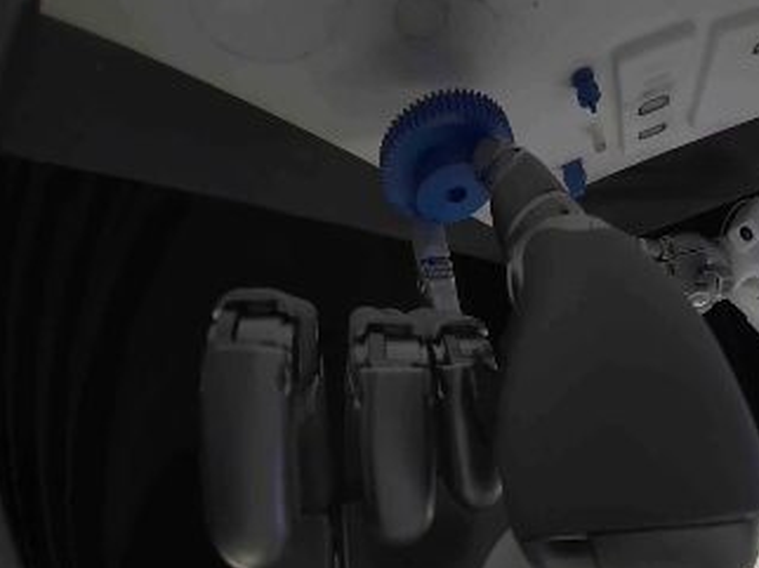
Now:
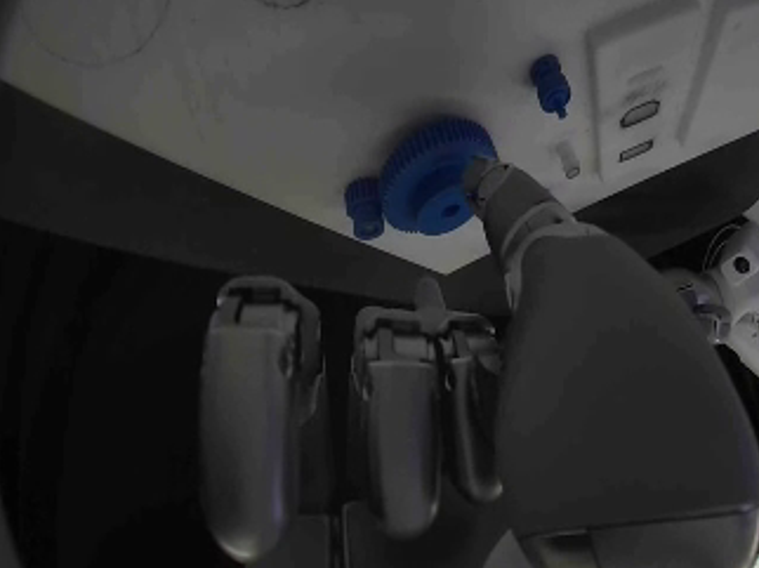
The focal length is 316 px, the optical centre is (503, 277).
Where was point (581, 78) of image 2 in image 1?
[608, 82]
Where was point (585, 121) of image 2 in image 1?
[611, 110]
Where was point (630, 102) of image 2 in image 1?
[645, 97]
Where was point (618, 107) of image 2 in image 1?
[636, 100]
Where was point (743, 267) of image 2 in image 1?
[747, 235]
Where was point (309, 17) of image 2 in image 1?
[428, 44]
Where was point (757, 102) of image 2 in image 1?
[758, 94]
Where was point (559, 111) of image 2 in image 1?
[591, 107]
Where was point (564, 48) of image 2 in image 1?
[596, 62]
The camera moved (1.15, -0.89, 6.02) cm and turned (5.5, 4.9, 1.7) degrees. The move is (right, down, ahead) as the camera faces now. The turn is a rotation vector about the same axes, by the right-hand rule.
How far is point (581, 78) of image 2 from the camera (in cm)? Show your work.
Match in image 1: (608, 82)
Lens distortion: too large to triangulate
Estimated depth ~ 13.8 cm
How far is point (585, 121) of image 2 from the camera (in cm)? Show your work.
Match in image 1: (611, 110)
Lens distortion: too large to triangulate
Estimated depth ~ 16.8 cm
